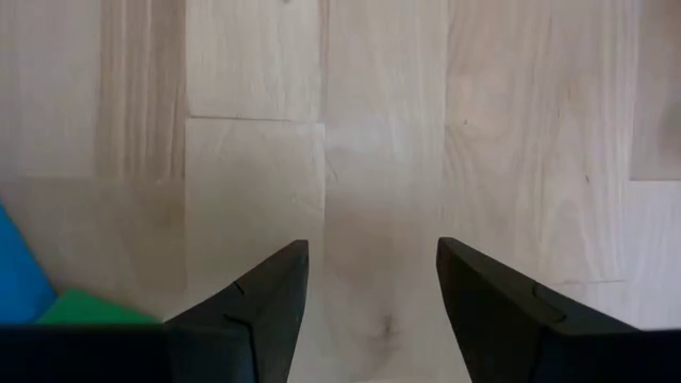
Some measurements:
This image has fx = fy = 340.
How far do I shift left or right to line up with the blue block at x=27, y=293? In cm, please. left: 9.8 centimetres
